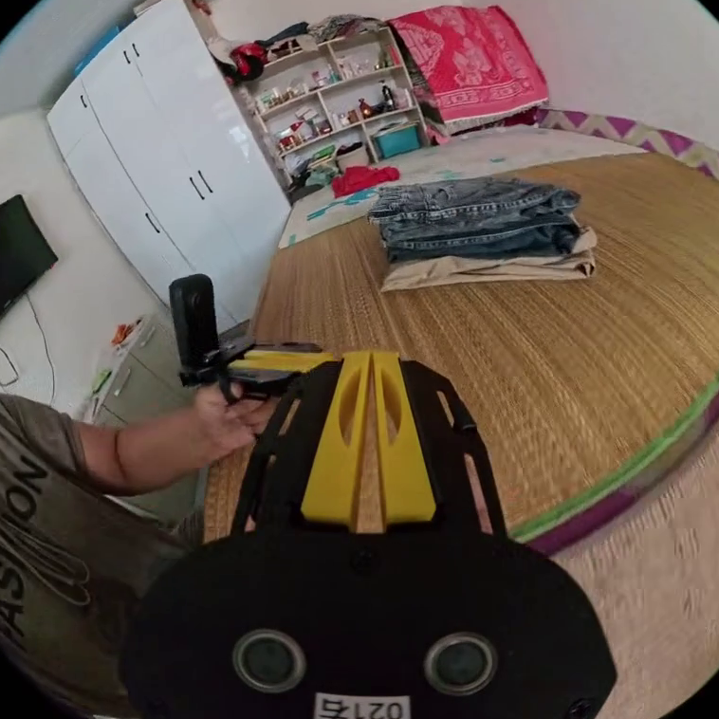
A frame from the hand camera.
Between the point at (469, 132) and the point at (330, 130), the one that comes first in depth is the point at (469, 132).
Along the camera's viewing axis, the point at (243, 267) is 1.86 m out.
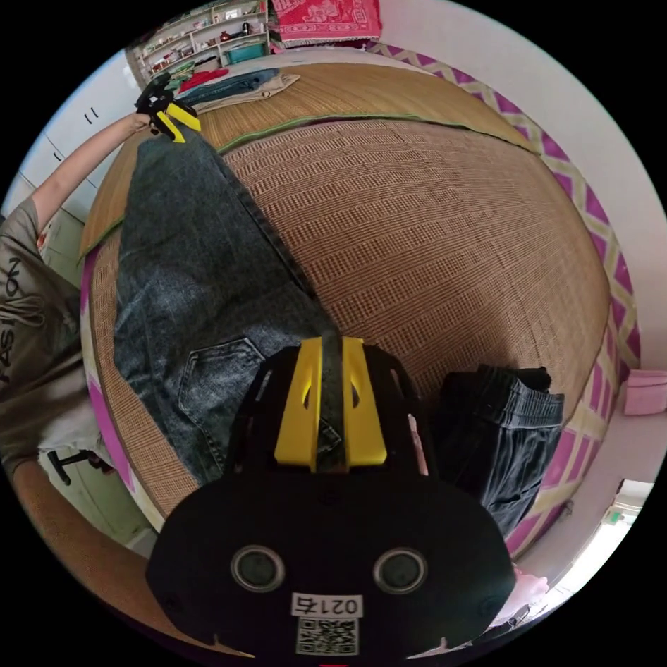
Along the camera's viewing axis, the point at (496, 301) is 0.28 m out.
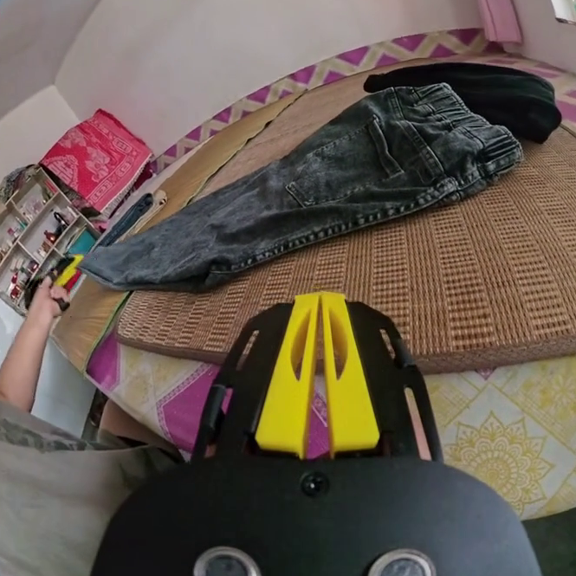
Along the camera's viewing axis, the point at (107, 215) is 2.40 m out.
